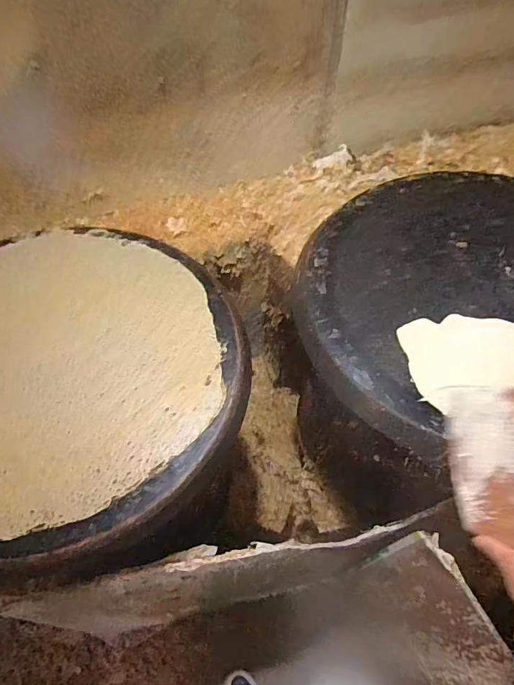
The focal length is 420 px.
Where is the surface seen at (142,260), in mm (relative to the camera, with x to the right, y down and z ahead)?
(-209, -131, 811)

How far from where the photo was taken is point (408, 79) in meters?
1.028

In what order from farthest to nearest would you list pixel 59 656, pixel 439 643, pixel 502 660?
pixel 59 656, pixel 439 643, pixel 502 660

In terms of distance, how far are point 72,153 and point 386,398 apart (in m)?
0.791

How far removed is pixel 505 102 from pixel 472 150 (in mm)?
158

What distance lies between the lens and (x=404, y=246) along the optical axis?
2.562 feet

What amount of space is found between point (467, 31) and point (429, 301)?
62.0cm

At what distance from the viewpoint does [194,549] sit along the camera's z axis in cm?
63.7

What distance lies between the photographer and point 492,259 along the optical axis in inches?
30.47

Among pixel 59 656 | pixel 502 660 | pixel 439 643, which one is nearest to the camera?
pixel 502 660

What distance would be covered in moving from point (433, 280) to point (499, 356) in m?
0.167

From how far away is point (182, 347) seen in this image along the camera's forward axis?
695mm

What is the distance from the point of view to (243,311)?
4.066ft

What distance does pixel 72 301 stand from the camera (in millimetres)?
754

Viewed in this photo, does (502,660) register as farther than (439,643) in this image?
No

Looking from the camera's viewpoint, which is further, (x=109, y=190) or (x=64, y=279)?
(x=109, y=190)

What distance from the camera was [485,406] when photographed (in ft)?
2.018

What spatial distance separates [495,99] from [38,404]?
1.177 meters

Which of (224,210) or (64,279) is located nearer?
(64,279)

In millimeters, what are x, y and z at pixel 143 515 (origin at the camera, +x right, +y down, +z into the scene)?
(-155, 239, 536)

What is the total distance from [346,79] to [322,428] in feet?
2.276

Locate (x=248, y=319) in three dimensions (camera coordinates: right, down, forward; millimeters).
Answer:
(-28, -43, 1255)

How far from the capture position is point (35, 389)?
64.1 centimetres
